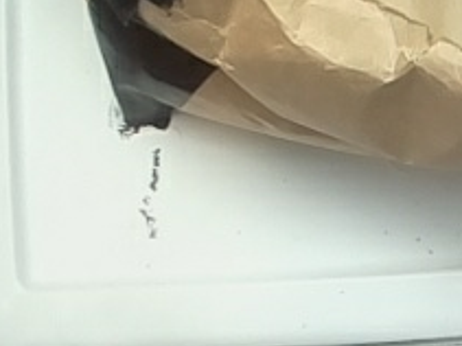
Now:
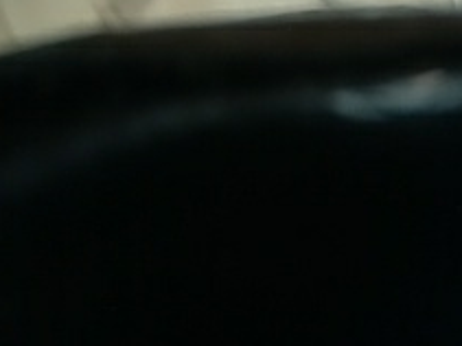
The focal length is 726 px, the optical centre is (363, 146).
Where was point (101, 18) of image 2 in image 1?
out of view
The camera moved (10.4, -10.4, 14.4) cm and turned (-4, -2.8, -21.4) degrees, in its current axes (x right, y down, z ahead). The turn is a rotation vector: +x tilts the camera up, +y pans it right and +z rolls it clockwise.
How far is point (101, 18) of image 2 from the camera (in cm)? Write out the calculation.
Match in image 1: out of view, so can't triangulate
Depth: about 14.5 cm
